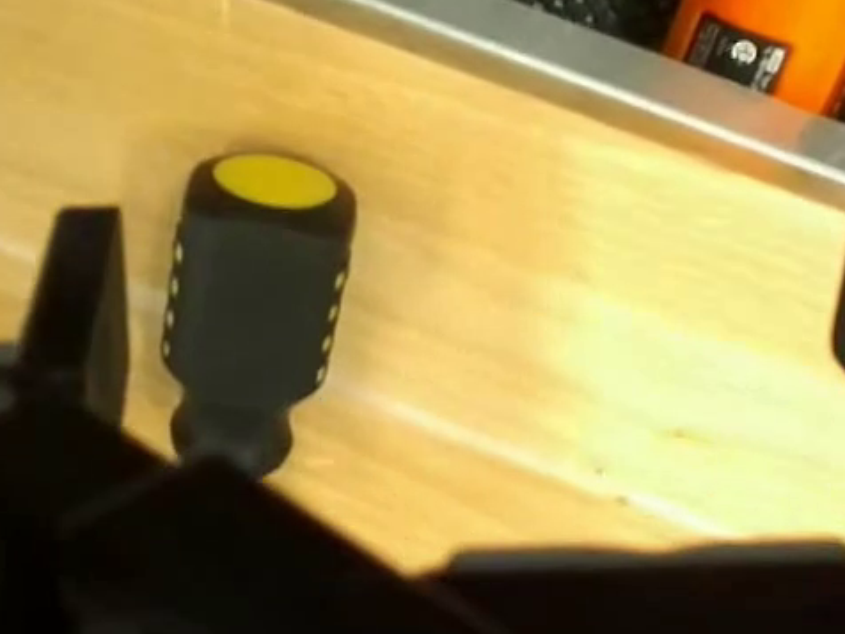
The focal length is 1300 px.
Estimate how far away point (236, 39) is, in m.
0.247
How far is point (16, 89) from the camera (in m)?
0.254
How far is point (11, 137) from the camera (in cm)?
25.8
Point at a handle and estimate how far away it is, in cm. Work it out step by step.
Location: (260, 301)
Edge pixels: (169, 293), (336, 328)
Span in pixels = sqrt((336 - 169)^2 + (328 - 293)^2) = 171 px
Physical span: about 3.1 cm
Distance = focal length * physical span / span in pixels = 1300 * 3.1 / 171 = 23.6 cm
